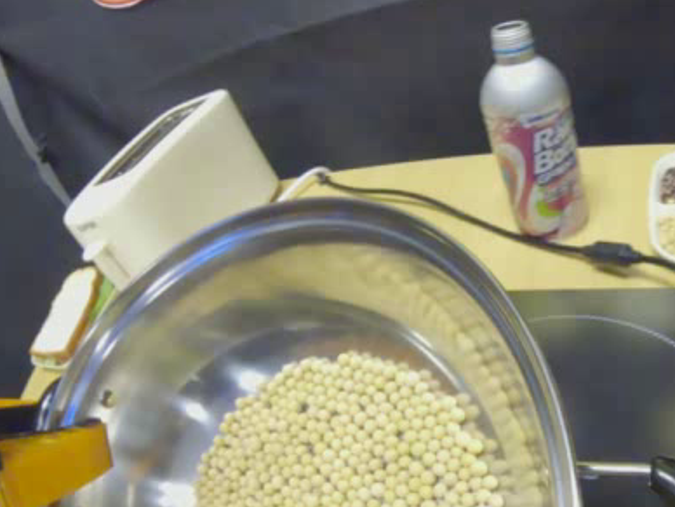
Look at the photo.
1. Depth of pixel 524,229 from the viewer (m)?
0.441m.
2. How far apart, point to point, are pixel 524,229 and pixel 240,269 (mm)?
269mm.
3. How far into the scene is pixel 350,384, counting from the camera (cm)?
25.0cm.
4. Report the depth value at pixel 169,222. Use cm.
54.0cm.
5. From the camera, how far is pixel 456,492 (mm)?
188mm.
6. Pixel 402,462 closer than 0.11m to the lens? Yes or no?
No.
